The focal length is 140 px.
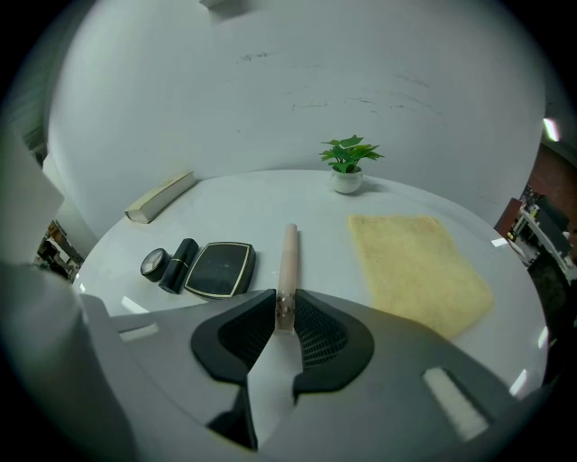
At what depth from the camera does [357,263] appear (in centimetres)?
13.4

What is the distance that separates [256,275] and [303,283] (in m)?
0.050

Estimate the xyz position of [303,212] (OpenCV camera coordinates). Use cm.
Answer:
(2.2, -2.1, 21.3)

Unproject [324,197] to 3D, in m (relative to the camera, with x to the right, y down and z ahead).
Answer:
(0.064, -0.053, 0.242)

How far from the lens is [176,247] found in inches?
7.24

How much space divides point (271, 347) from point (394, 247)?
160 millimetres

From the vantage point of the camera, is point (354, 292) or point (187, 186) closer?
point (354, 292)

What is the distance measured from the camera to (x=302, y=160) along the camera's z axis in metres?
0.370

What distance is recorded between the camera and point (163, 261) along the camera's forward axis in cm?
14.6

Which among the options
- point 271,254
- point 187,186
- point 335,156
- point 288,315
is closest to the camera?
point 288,315

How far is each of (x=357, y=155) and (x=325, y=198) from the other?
0.091 metres

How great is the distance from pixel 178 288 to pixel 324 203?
241 millimetres

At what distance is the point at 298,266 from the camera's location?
0.142 meters

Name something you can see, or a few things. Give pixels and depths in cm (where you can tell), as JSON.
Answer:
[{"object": "square black compact", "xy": [219, 269], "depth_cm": 12.6}, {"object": "small potted plant", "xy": [345, 165], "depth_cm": 18.1}, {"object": "yellow cloth", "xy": [413, 267], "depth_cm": 10.9}, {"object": "black lipstick", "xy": [180, 264], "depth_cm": 13.8}, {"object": "slim pink tube", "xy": [287, 261], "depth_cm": 13.6}, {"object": "small round pot", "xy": [154, 263]}]

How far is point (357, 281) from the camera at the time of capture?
11.9 cm

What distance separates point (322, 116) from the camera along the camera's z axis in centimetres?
28.9

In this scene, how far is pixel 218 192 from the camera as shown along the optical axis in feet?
1.048

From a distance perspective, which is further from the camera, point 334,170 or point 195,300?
point 334,170
